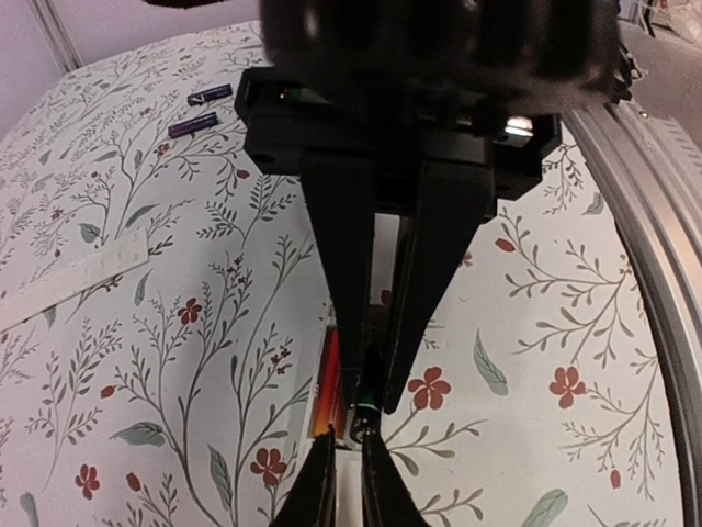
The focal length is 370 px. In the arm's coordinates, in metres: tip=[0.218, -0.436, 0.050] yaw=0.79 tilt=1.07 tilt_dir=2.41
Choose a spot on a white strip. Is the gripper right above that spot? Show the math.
White strip: pixel (77, 275)
Going straight down, the gripper lands at: (360, 462)
Offset right in the picture ≈ -0.182 m
Offset up in the picture ≈ 0.097 m
Picture right, in the arm's axes = (cos(yaw), sin(yaw)) = (cos(0.79), sin(0.79)) = (0.704, 0.710)
Picture up, in the arm's axes = (-sin(yaw), cos(yaw)) = (-0.710, 0.704)
Move = offset right · picture right + offset up · picture up = -0.182 · (0.704, 0.710) + 0.097 · (-0.710, 0.704) = (-0.197, -0.061) m
Target = tip + move = (0.218, -0.436) + (-0.197, -0.061) = (0.021, -0.497) m
Length of the move = √((-0.197)² + (-0.061)²) = 0.206 m
Lined up (within 0.02 m)? 0.206 ≥ 0.02, so no
